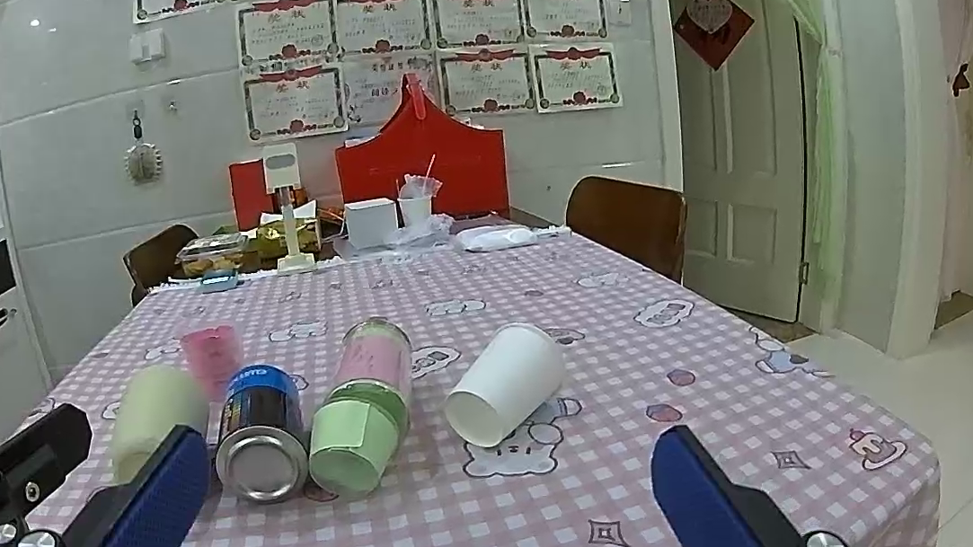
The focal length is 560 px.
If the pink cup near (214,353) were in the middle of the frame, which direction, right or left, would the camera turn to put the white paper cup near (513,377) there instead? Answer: right
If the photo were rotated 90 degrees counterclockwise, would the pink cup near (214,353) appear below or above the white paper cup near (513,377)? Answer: below
